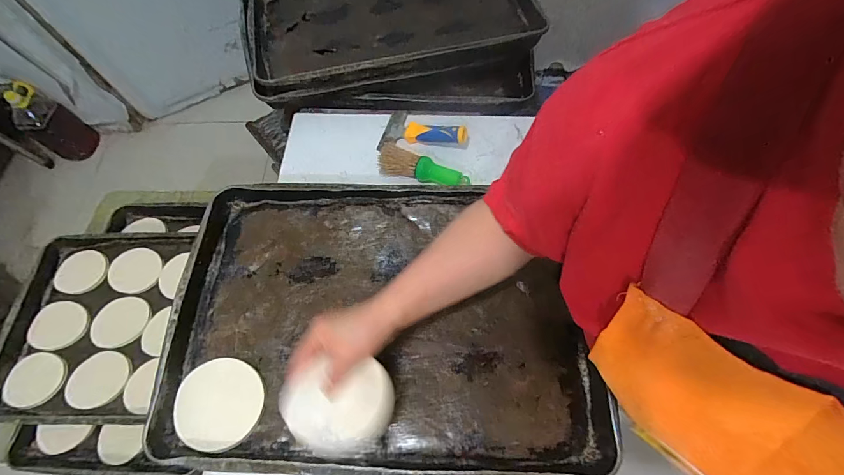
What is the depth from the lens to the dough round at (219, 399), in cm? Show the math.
Edges: (219, 358), (219, 452)
True span across the view ≈ 12.6 cm
Apparent span = 452 - 358 = 94 px
Focal length ≈ 360 px
Distance from the camera = focal length * true span / apparent span = 360 * 12.6 / 94 = 48.3 cm
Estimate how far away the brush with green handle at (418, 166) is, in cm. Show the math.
Edges: (380, 148), (470, 184)
True span across the view ≈ 16.6 cm
Apparent span = sqrt((470 - 380)^2 + (184 - 148)^2) = 97 px
Distance from the camera = focal length * true span / apparent span = 360 * 16.6 / 97 = 61.6 cm
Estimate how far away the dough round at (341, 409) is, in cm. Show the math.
Edges: (278, 406), (394, 406)
True span across the view ≈ 14.1 cm
Apparent span = 394 - 278 = 116 px
Distance from the camera = focal length * true span / apparent span = 360 * 14.1 / 116 = 43.8 cm
